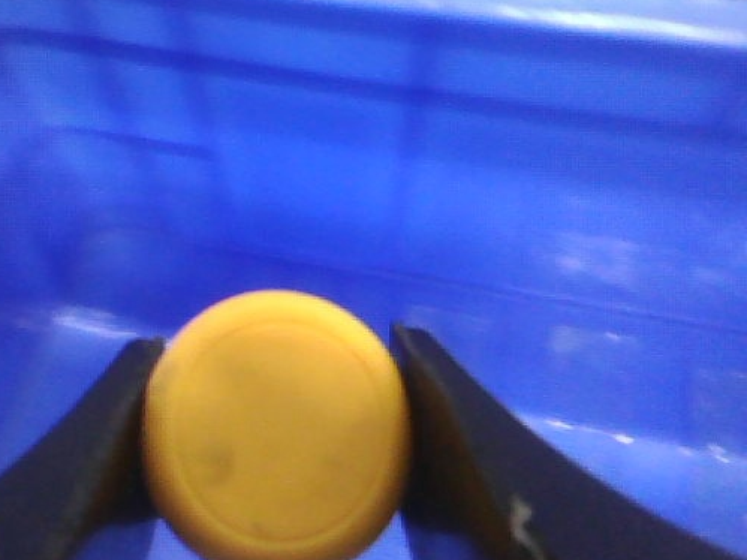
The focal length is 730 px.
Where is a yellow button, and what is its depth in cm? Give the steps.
Pixel: (279, 430)
Endpoints: (144, 427), (407, 427)
Size in pixels = 407 - 144 = 263 px
Physical size ~ 3.6 cm
Depth = focal length * physical size / size in pixels = 730 * 3.6 / 263 = 10.0 cm
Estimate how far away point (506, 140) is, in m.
0.193
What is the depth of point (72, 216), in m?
0.286
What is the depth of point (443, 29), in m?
0.163
